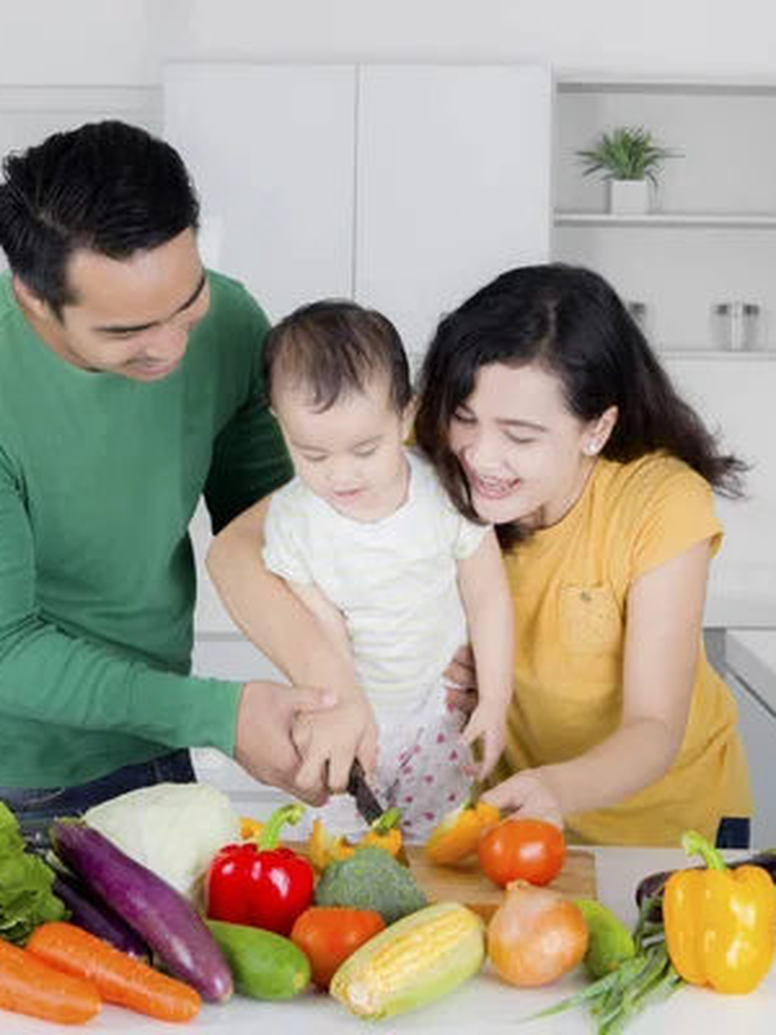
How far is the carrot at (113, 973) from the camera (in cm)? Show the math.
Endpoints: (33, 933), (194, 1019)
Actual size ≈ 13.3 cm
Apparent size = √((194 - 33)² + (1019 - 933)²) = 183 px
Focal length ≈ 1760 px
Distance from the camera = focal length × actual size / apparent size = 1760 × 13.3 / 183 = 127.9 cm
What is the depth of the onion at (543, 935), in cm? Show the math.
Endpoints: (525, 883), (525, 988)
Actual size ≈ 7.9 cm
Apparent size = 988 - 883 = 105 px
Distance from the camera = focal length × actual size / apparent size = 1760 × 7.9 / 105 = 132.4 cm
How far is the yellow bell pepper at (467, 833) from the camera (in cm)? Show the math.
Endpoints: (433, 864), (493, 806)
Actual size ≈ 7.6 cm
Apparent size = √((493 - 433)² + (864 - 806)²) = 83 px
Distance from the camera = focal length × actual size / apparent size = 1760 × 7.6 / 83 = 161.2 cm
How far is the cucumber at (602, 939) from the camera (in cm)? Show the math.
Endpoints: (597, 899), (597, 979)
Actual size ≈ 6.1 cm
Apparent size = 979 - 899 = 80 px
Distance from the camera = focal length × actual size / apparent size = 1760 × 6.1 / 80 = 134.2 cm
